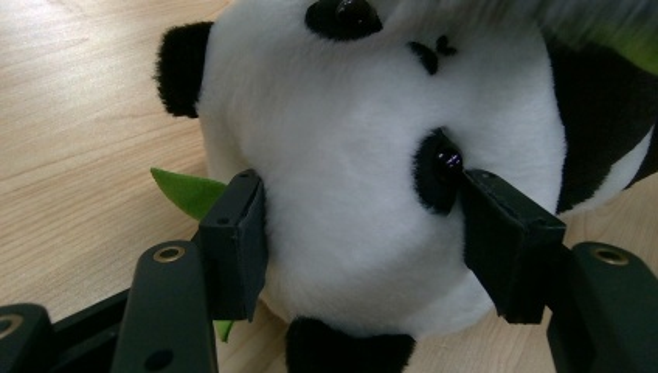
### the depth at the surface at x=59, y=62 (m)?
0.174

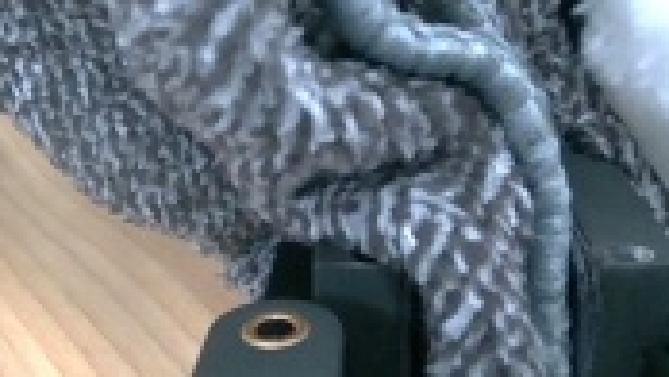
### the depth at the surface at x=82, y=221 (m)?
0.224

